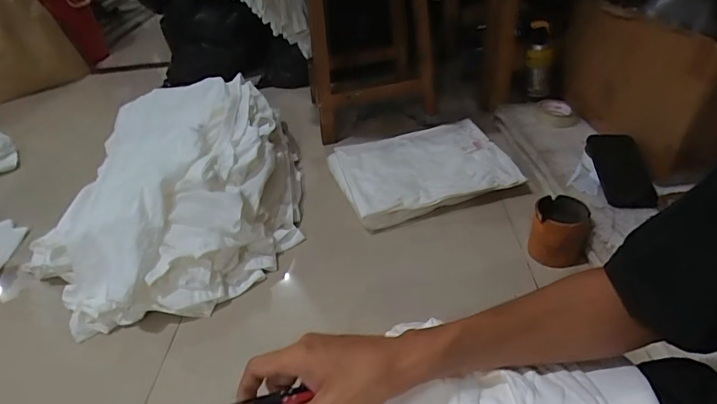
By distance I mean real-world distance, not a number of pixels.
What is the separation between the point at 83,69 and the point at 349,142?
5.485 feet

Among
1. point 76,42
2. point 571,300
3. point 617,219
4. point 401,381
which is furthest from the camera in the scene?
point 76,42

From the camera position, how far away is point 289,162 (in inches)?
40.12

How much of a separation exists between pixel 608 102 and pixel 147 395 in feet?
3.356

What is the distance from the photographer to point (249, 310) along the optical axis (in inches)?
28.46

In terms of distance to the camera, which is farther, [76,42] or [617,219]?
[76,42]

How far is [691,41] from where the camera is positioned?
2.297 feet

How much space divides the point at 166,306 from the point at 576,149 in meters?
0.841

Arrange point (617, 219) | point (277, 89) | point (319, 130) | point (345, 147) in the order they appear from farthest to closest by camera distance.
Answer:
point (277, 89), point (319, 130), point (345, 147), point (617, 219)

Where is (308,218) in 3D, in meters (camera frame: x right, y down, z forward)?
(-0.108, 0.035, 0.912)

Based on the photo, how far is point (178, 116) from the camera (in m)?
1.121

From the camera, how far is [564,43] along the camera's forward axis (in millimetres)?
1121

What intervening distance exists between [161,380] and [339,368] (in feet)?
1.390

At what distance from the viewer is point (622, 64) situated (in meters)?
0.865

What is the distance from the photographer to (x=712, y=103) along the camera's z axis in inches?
26.58

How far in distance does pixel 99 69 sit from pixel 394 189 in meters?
1.850

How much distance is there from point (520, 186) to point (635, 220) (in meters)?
0.220

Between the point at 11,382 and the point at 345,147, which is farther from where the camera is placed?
the point at 345,147

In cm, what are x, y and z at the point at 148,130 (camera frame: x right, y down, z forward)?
(-56.4, -19.2, 113.3)

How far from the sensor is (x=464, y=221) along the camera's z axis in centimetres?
84.8

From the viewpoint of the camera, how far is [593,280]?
0.375 metres

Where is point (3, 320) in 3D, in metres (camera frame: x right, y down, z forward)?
(-0.650, 0.216, 0.772)

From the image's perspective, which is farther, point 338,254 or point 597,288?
point 338,254
